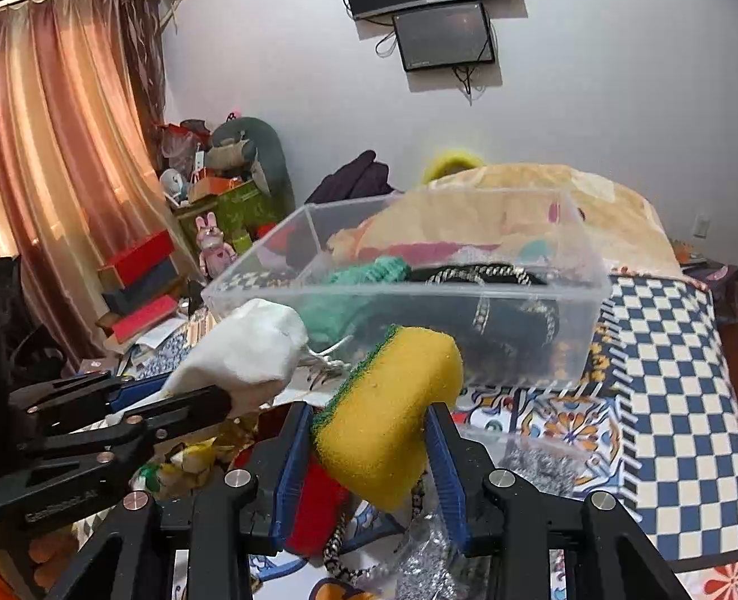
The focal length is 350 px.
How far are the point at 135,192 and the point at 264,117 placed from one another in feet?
2.627

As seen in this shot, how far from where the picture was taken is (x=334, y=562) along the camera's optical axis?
12.8 centimetres

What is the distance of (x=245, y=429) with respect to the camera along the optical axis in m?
0.179

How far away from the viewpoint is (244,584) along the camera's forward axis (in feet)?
0.148

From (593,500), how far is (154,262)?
1295 mm

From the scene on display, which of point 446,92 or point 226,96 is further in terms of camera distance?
point 226,96

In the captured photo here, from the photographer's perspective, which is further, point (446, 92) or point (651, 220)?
point (446, 92)

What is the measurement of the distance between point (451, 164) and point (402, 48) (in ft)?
1.922

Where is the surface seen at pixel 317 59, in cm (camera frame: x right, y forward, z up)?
(-24.5, 140.0, 118.8)

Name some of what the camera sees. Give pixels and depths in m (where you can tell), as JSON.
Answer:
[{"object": "clear bin", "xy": [487, 294]}, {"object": "silvery packet", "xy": [532, 462], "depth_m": 0.134}, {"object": "green knit", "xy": [376, 277]}, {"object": "yellow sponge", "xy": [392, 401], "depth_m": 0.108}]

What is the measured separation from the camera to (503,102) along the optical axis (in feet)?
4.090

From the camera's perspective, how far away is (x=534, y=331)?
162 millimetres

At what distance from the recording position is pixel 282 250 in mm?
310

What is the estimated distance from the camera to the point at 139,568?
40 millimetres

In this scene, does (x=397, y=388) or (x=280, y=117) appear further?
(x=280, y=117)

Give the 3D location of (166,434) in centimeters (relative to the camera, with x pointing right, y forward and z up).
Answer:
(-8.5, 12.0, -5.4)

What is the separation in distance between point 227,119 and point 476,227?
1.970m

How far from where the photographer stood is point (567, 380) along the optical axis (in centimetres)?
17.5
